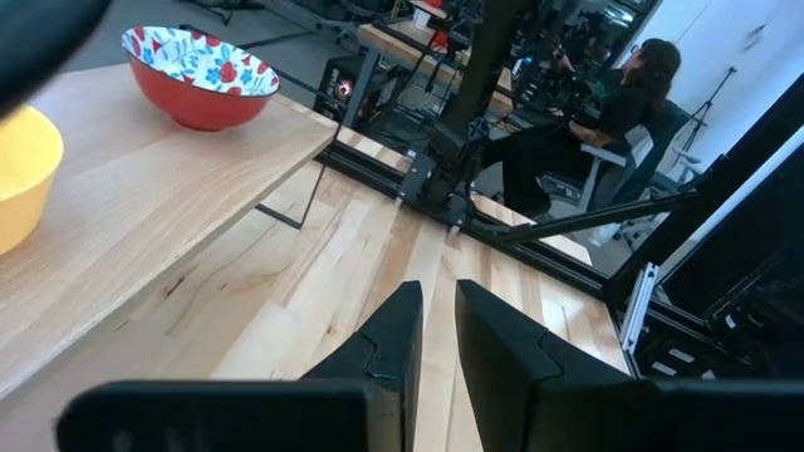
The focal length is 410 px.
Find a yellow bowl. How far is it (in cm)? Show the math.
Pixel: (32, 148)
Endpoints: (31, 108), (31, 231)
Size in pixels = 231 - 108 = 123 px
Real size ≈ 6.4 cm
Depth = focal length × real size / size in pixels = 410 × 6.4 / 123 = 21.3 cm
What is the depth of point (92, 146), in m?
0.281
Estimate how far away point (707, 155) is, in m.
3.701
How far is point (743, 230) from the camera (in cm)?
250.0
